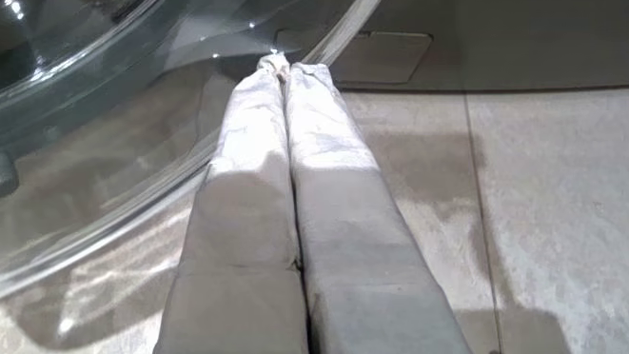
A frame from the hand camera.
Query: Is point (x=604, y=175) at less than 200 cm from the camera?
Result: Yes
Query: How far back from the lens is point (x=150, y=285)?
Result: Roughly 69.9 cm.
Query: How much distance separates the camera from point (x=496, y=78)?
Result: Maybe 79.6 cm.
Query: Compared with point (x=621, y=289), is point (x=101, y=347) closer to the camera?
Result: Yes
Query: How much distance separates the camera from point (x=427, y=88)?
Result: About 80.1 cm from the camera.
